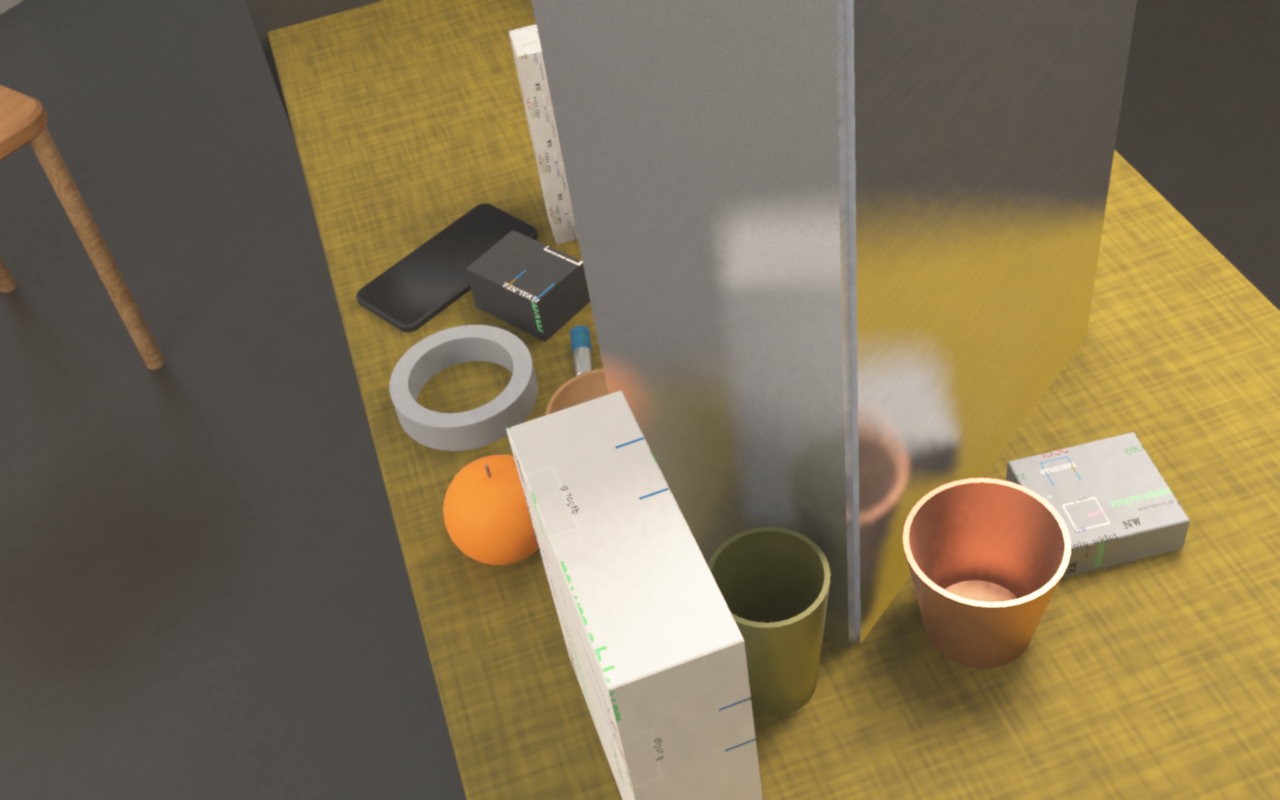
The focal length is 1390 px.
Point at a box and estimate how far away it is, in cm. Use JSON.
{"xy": [1106, 501], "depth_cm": 83.4}
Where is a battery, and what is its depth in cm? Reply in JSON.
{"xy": [581, 350], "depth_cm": 100.1}
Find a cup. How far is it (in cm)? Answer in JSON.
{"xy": [776, 592], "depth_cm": 78.8}
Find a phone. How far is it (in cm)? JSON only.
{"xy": [438, 269], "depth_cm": 109.5}
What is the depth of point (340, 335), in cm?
212.9
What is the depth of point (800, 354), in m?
0.664
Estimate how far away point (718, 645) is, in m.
0.586
